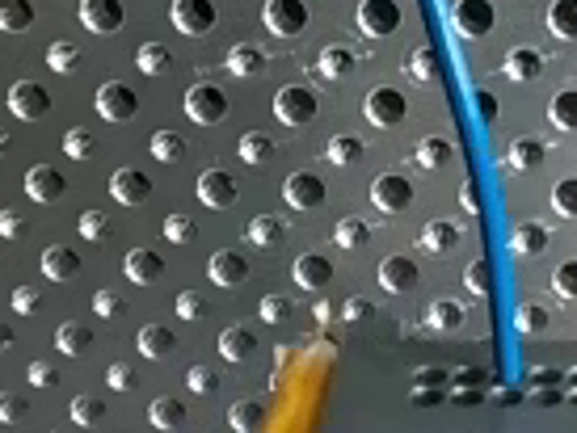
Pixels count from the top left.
| sensor-to-point (414, 414) distance | 11cm |
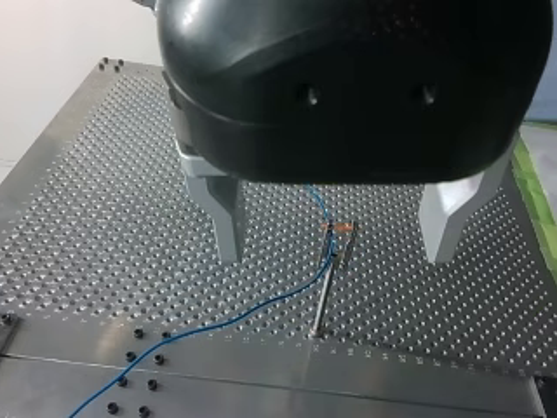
| sensor-to-point (134, 162) distance | 84cm |
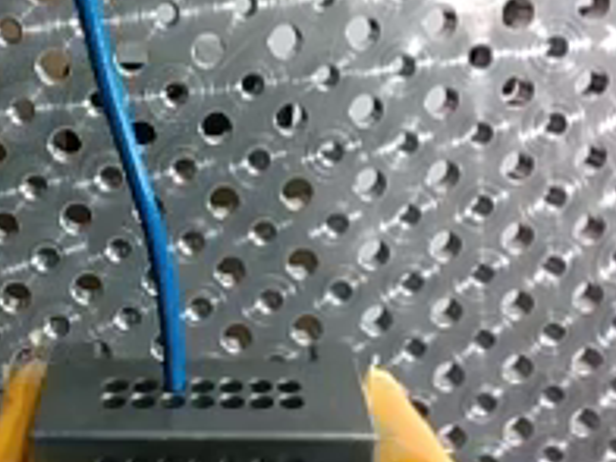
| sensor-to-point (284, 48) distance | 25cm |
